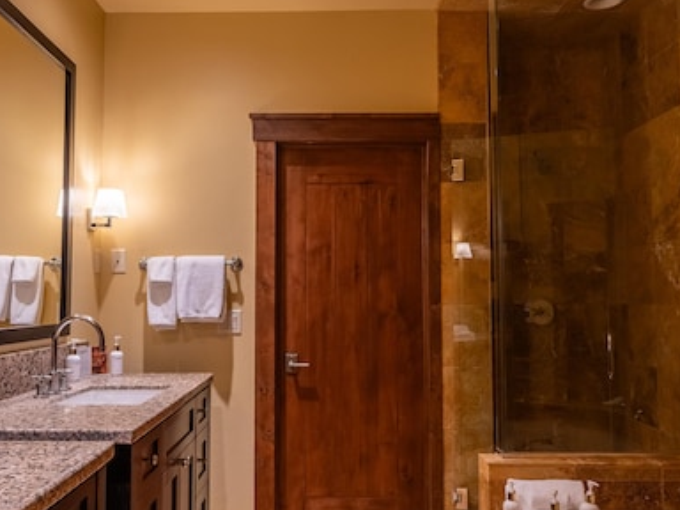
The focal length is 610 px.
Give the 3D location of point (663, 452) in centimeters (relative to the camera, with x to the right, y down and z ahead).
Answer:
(116, 71, 224)

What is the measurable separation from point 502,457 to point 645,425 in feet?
2.82

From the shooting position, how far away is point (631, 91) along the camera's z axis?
2933 millimetres

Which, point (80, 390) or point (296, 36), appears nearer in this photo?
point (80, 390)

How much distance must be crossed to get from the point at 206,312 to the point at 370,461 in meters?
1.10

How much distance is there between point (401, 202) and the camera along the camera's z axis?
10.1 ft

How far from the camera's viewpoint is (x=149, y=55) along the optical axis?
3071mm

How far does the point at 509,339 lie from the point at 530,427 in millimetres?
393

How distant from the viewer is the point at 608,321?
9.61 ft

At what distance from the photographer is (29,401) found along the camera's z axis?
1956 millimetres

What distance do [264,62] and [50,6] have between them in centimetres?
104

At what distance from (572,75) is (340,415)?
2.01 metres

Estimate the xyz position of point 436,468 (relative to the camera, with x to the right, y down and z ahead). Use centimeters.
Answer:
(46, 102, 290)

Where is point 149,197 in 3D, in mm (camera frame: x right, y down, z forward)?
(-961, -289, 3003)

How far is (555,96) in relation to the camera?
304cm

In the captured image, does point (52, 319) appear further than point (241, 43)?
No

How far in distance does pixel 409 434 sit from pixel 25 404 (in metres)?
1.80

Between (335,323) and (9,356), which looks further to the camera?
(335,323)

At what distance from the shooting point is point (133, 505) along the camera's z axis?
5.08 ft

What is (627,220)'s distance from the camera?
9.60 feet

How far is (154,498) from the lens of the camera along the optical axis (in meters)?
1.76
